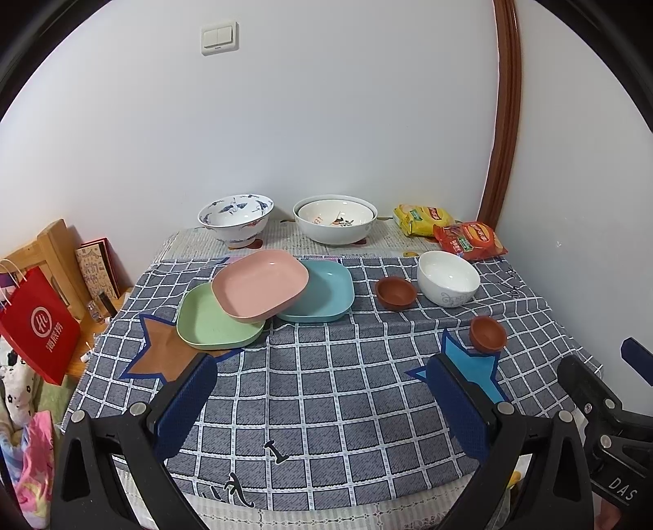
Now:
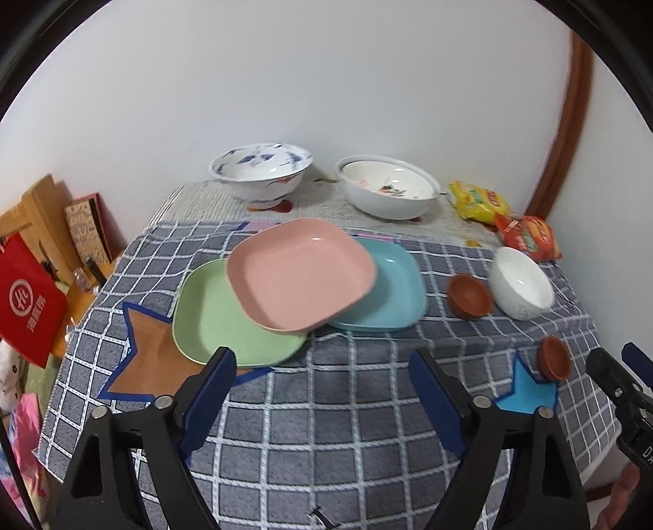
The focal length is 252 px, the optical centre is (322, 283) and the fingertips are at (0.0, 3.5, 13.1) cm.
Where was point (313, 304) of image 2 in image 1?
[269, 304]
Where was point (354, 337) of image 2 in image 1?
[299, 326]
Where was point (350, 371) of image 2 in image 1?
[296, 347]
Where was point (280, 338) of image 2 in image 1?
[248, 328]
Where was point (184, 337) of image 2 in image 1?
[185, 332]
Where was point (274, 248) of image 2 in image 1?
[244, 272]
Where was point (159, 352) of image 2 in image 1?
[166, 344]
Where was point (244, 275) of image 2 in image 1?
[224, 290]
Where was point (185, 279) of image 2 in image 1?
[184, 297]
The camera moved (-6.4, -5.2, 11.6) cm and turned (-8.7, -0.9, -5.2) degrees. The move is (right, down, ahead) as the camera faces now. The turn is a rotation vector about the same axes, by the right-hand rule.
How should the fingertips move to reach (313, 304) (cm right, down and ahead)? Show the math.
Same point in image 1: (269, 304)
Lens distortion: small
Corrected for the turn = (269, 304) rotated by (8.7, 0.9, 5.2) degrees = (273, 261)
Disparity in y = 261 - 304 = -43 px
Pixels from centre = 261 - 283 = -22 px
Depth = (focal length · move down - pixels from centre · move ahead) / disparity = (252 · (-5.2) - (-22) · 11.6) / (-43) = (-1310.4 - (-255.2)) / (-43) = -1055.2 / (-43) = 24.5 cm
Right of the camera = (x - centre x) · depth / focal length = (313 - 322) · 24.5 / 252 = -0.9 cm
Down from the camera = (y - centre y) · depth / focal length = (304 - 283) · 24.5 / 252 = 2.0 cm
From the fingertips = (right, down, depth) - fingertips = (-0.9, 2.0, 24.5) - (0.0, 3.5, 13.1) = (-0.9, -1.5, 11.4) cm
Would closing now pinch that exact spot? no
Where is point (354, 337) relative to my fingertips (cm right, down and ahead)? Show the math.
Same point in image 1: (299, 326)
Lens distortion: small
Corrected for the turn = (299, 326) rotated by (8.7, 0.9, 5.2) degrees = (301, 285)
Disparity in x = 301 - 354 = -53 px
Pixels from centre = 301 - 322 = -21 px
Depth = (focal length · move right - pixels from centre · move ahead) / disparity = (252 · (-6.4) - (-21) · 11.6) / (-53) = (-1612.8 - (-243.6)) / (-53) = -1369.2 / (-53) = 25.8 cm
Right of the camera ≈ 3.3 cm
Down from the camera ≈ 5.7 cm
From the fingertips = (right, down, depth) - fingertips = (3.3, 5.7, 25.8) - (0.0, 3.5, 13.1) = (3.3, 2.2, 12.7) cm
Would closing now pinch that exact spot? no
